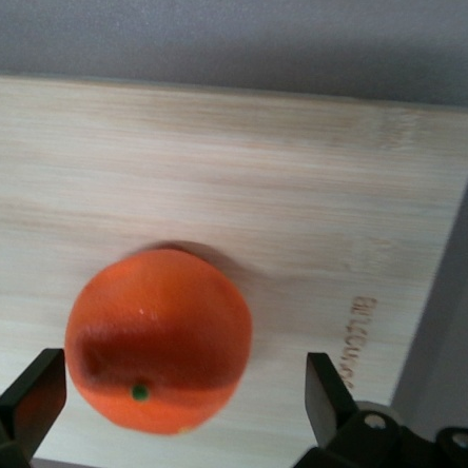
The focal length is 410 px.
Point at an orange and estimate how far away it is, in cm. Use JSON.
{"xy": [157, 338], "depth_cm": 14.5}
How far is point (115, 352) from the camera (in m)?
0.147
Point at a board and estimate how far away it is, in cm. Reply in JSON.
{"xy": [188, 172], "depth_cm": 17.0}
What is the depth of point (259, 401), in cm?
22.1
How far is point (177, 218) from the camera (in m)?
0.180
